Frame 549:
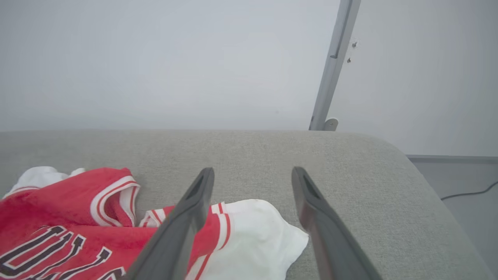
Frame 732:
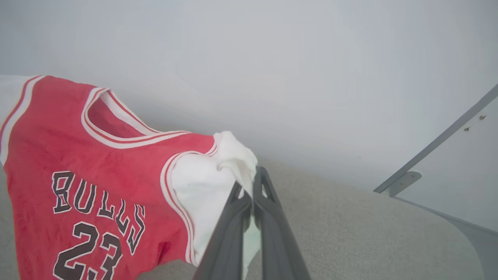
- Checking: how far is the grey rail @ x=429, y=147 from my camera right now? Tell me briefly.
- Maybe 45 cm.
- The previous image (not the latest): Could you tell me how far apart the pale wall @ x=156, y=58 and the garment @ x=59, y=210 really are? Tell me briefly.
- That's roughly 38 cm.
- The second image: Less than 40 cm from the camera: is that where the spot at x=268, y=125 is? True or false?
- false
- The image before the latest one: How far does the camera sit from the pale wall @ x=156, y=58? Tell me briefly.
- Roughly 46 cm from the viewpoint.
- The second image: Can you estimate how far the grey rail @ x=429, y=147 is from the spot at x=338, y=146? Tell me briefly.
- Roughly 20 cm in a straight line.
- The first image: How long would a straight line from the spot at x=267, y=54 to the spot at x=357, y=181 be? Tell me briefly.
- Roughly 34 cm in a straight line.
